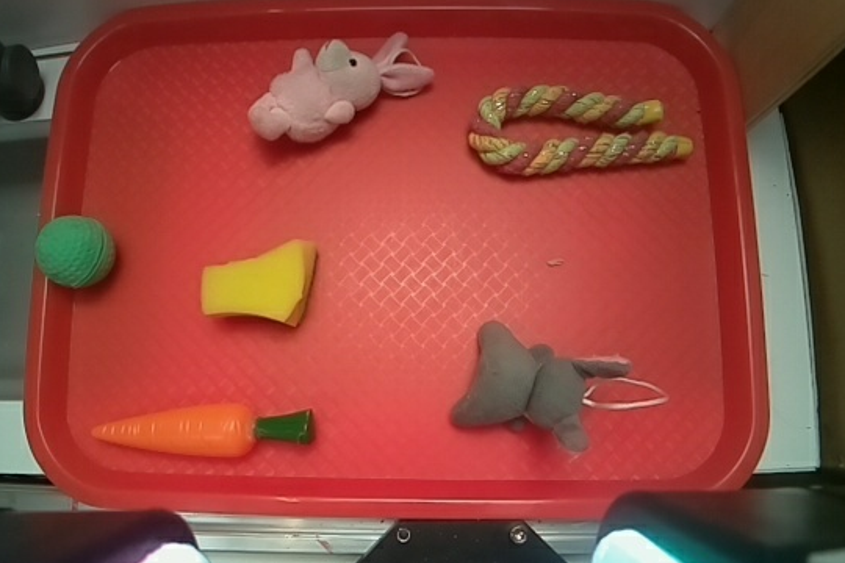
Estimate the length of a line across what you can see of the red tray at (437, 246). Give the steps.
True span ≈ 37.1 cm
Edge pixels: (119, 254), (756, 259)
Span in pixels = √((756 − 119)² + (259 − 254)²) = 637 px
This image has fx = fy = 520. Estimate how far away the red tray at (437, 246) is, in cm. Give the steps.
Distance from the camera = focal length × true span / span in pixels = 520 × 37.1 / 637 = 30.3 cm
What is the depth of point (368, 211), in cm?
30.3
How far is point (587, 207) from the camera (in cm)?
29.4
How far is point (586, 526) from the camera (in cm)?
28.2
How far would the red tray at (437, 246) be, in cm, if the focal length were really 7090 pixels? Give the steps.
Distance from the camera = focal length × true span / span in pixels = 7090 × 37.1 / 637 = 412.9 cm
